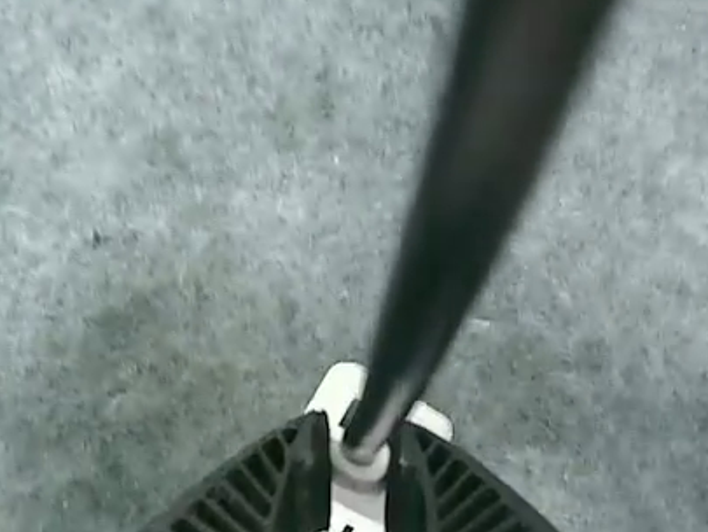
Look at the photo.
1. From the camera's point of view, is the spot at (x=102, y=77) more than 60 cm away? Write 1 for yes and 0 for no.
0
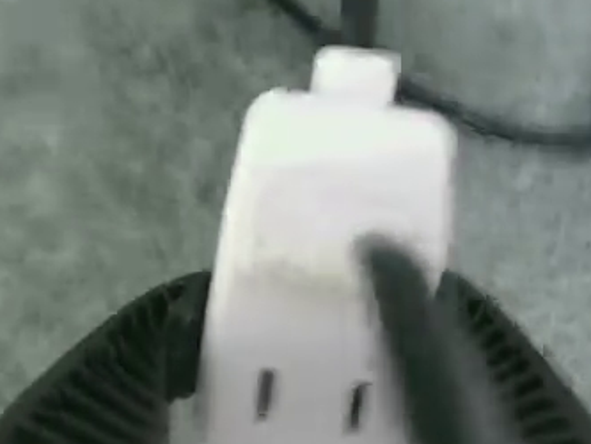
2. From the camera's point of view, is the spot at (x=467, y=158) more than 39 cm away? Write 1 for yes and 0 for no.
0
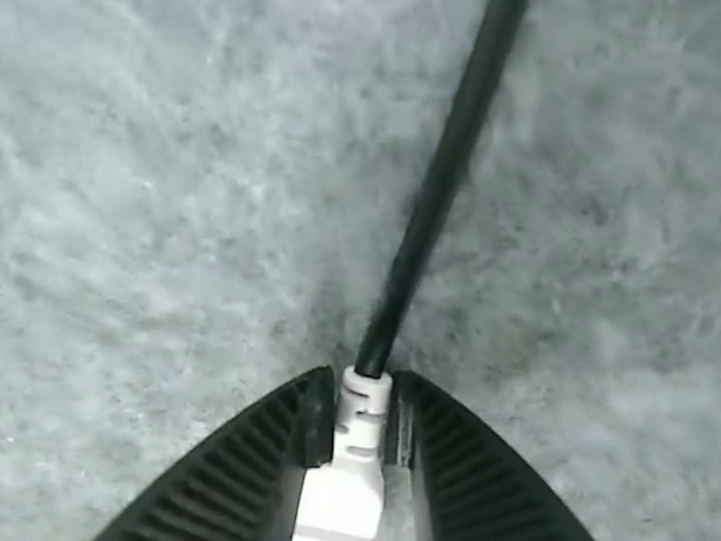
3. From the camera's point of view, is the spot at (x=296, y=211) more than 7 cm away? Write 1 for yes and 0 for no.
1
